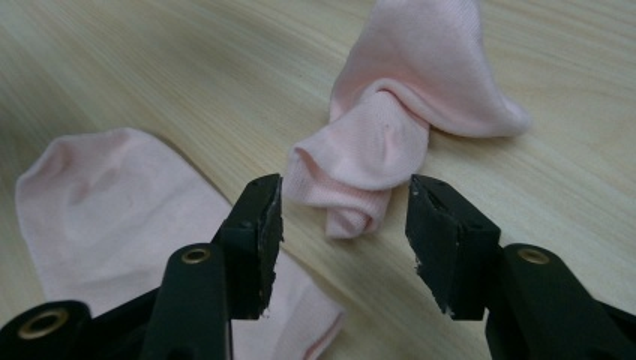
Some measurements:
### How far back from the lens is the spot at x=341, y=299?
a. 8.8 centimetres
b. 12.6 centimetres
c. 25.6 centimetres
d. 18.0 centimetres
b

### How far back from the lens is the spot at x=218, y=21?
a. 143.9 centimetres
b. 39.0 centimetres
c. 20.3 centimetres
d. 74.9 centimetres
c

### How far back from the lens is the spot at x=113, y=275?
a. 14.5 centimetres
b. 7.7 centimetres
a

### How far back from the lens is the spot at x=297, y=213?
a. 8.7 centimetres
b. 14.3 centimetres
b

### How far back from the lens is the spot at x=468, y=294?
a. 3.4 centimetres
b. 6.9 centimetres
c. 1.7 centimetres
b

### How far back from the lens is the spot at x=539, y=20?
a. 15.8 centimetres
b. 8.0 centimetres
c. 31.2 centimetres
a

